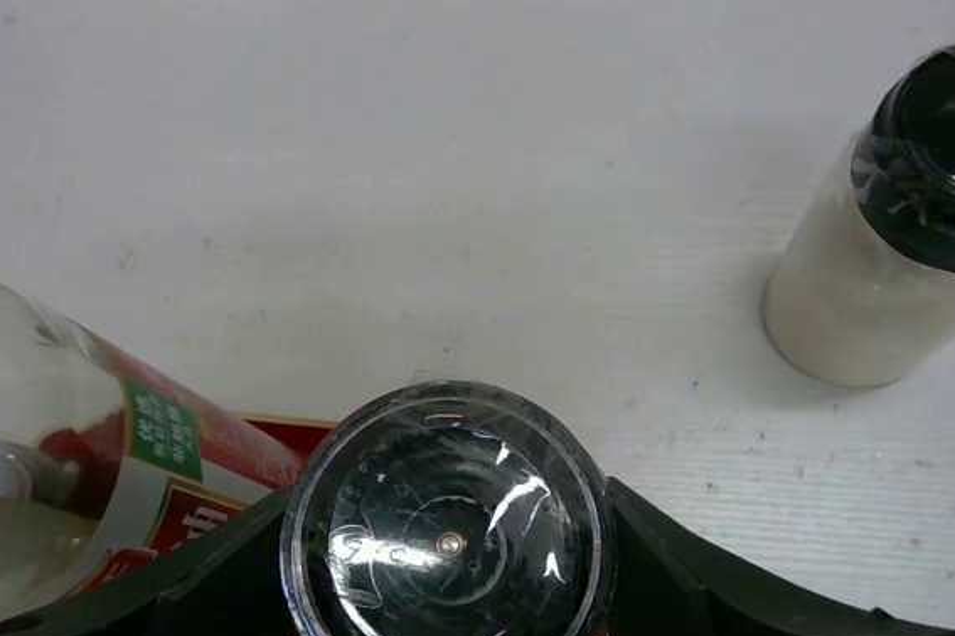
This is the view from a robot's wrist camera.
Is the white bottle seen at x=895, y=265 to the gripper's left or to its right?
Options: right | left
right
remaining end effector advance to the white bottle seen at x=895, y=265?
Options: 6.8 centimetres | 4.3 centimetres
6.8 centimetres
